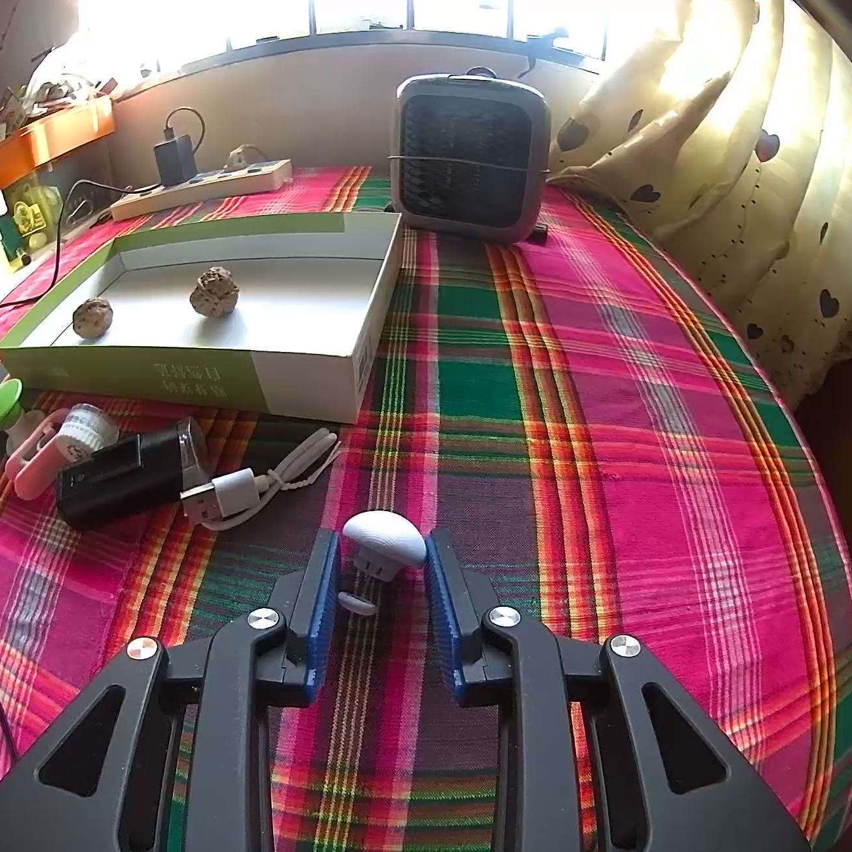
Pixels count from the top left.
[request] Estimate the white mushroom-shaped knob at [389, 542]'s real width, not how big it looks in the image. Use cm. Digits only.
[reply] 1.9
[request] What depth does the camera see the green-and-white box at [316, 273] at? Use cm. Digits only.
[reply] 24.0
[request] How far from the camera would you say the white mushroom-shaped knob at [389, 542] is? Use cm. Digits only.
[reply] 11.0
